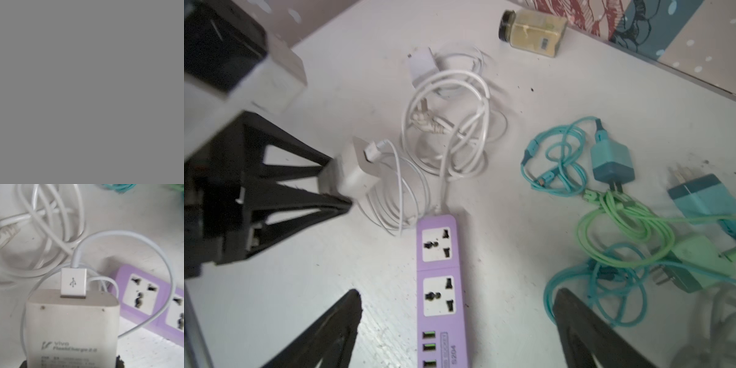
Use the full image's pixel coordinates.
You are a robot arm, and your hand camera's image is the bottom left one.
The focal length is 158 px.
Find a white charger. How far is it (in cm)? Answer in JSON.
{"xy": [71, 334], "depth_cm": 7.3}
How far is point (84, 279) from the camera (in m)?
0.080
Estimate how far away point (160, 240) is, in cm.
22.3
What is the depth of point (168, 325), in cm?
16.6
